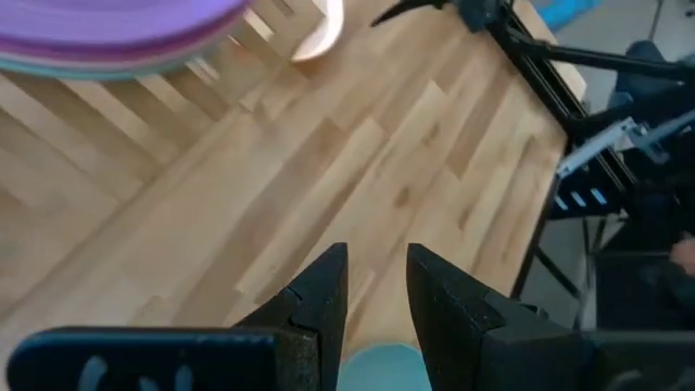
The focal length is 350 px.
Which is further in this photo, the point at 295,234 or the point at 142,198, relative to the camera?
the point at 295,234

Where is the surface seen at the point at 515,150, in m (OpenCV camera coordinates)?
(0.301, -0.088, 0.637)

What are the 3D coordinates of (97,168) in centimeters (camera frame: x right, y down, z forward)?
(-13.0, -1.5, 17.9)

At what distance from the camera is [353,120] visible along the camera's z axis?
472 millimetres

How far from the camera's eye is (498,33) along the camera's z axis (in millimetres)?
654

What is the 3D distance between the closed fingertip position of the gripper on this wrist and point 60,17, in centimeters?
15.8

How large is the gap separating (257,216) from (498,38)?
0.572 meters

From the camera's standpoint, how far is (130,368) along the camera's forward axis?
3.6cm

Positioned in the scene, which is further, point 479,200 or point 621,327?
point 621,327

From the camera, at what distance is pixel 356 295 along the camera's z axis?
42.9cm

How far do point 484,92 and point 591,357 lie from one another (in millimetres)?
656

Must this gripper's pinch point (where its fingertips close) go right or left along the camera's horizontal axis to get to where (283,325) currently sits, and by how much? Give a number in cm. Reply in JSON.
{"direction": "left", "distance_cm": 2.1}

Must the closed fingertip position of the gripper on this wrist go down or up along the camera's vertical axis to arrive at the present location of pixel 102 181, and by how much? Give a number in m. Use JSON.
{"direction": "up", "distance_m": 0.028}

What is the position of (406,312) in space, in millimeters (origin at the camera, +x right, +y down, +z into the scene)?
(75, 149, 461)

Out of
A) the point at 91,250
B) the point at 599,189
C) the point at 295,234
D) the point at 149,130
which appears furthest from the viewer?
the point at 599,189

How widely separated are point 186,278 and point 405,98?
1.250 feet

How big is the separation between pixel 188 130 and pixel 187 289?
0.647 ft

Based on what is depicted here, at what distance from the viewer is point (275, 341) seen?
3.5 cm

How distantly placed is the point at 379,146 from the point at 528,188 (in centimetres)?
32.7

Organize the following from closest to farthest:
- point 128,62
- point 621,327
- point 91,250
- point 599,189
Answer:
1. point 128,62
2. point 91,250
3. point 599,189
4. point 621,327

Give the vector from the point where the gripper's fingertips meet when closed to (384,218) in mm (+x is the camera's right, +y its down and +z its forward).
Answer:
(37, 8, 360)

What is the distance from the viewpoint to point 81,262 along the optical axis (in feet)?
0.997

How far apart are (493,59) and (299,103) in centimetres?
42.2

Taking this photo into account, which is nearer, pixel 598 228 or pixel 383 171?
pixel 383 171

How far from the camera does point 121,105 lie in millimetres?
189

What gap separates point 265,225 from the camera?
38.9cm

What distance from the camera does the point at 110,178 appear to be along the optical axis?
0.594 feet
